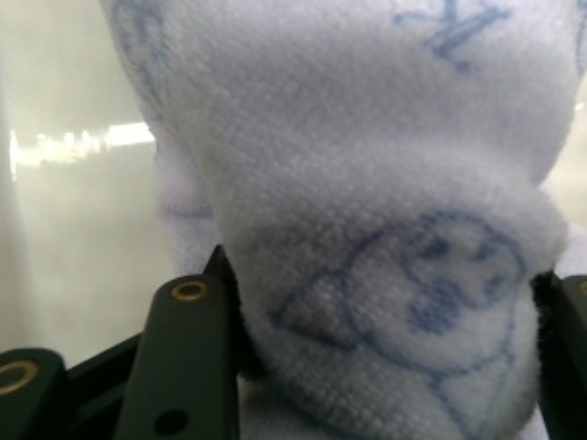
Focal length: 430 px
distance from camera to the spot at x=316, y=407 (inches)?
2.7 inches from the camera.
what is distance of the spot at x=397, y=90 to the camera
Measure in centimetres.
5.8 centimetres from the camera.
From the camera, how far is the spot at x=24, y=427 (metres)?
0.055 metres.
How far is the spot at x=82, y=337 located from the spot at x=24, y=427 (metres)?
approx 0.070 metres
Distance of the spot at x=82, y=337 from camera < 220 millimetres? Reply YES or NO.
YES.
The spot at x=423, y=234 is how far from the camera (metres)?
It's roughly 0.060 metres from the lens.
